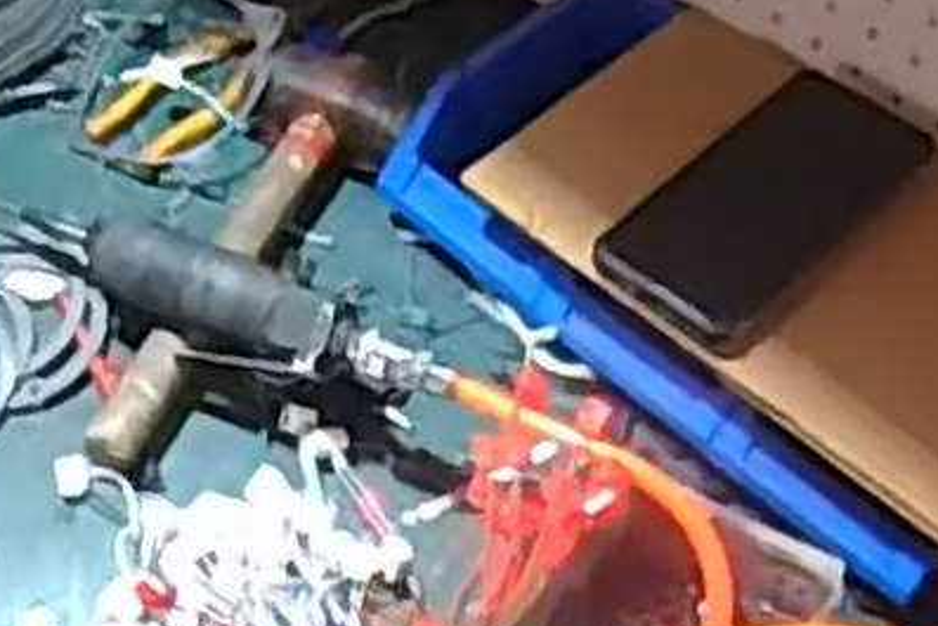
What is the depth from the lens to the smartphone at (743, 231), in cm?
81.3
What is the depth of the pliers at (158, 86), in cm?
97.1
